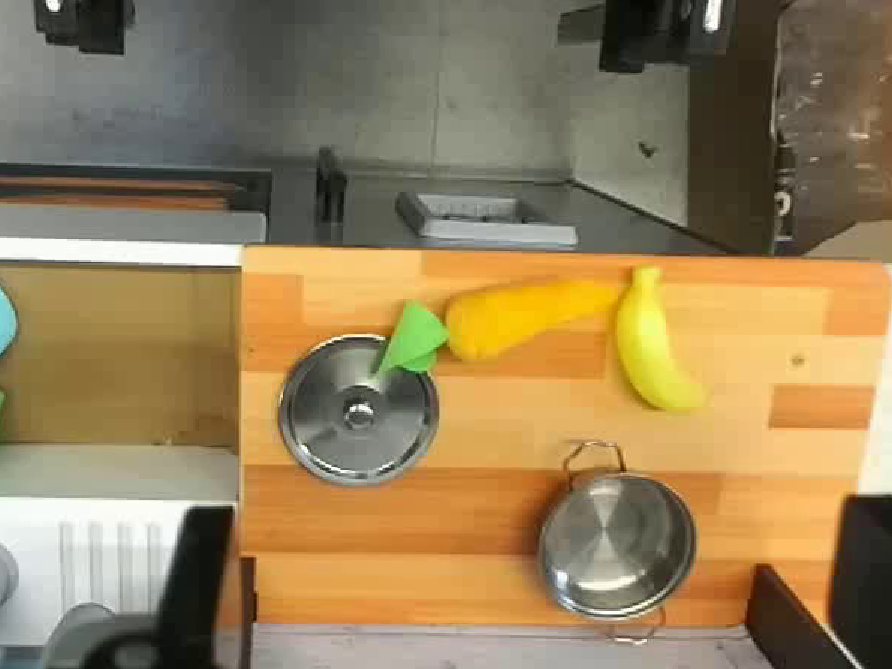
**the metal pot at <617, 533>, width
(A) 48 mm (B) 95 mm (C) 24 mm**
B

